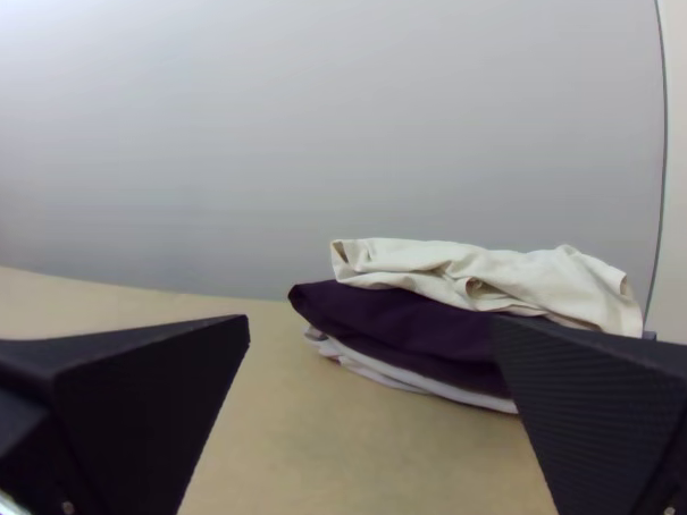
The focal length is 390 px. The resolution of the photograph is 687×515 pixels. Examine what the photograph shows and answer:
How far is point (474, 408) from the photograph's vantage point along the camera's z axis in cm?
32.0

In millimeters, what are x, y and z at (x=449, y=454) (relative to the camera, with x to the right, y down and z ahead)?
(78, 154, 267)

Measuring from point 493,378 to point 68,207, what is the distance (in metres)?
0.905

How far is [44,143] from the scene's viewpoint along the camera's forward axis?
70.7 centimetres

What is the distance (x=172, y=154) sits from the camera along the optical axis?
0.683 meters

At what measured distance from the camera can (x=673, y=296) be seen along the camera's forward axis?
1.952 ft

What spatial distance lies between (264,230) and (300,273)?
0.335 feet

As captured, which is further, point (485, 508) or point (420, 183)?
point (420, 183)

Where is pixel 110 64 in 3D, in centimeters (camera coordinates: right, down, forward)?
(-50.6, -39.5, 64.7)

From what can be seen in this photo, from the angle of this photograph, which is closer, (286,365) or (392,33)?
(286,365)

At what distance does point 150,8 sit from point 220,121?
318mm

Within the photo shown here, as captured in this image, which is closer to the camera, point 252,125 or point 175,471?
point 175,471

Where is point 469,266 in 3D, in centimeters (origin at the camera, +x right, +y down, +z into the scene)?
(11.3, 0.9, 33.8)

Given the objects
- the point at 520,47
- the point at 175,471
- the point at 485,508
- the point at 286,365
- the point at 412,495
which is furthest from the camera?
the point at 520,47

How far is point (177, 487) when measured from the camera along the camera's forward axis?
0.070 m

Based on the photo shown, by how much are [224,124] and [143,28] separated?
29.8cm

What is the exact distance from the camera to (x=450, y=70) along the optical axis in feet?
1.951

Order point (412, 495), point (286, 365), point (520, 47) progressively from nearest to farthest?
point (412, 495)
point (286, 365)
point (520, 47)

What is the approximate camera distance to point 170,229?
71.9cm

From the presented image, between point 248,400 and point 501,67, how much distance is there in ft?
2.085

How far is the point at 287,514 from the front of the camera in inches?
8.36

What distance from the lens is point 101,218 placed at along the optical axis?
0.732 metres

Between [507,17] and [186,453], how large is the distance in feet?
2.442
